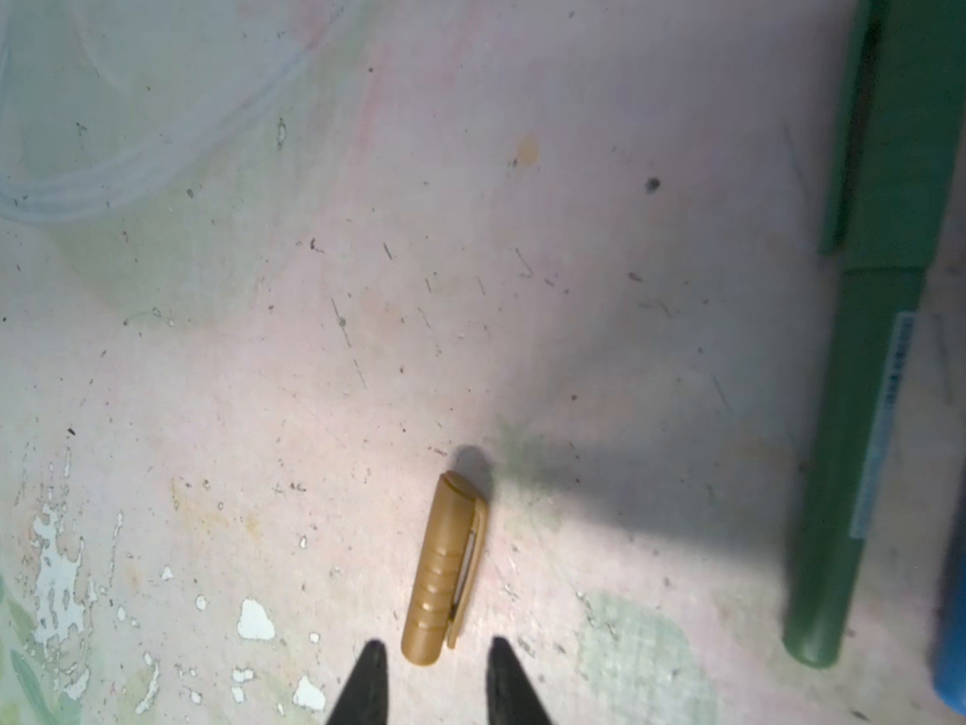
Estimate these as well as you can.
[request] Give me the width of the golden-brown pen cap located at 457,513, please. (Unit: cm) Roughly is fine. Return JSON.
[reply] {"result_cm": 2}
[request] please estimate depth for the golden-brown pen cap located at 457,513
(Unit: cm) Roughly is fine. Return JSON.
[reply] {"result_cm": 13}
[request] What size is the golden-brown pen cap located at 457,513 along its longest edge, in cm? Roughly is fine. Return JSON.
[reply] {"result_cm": 6}
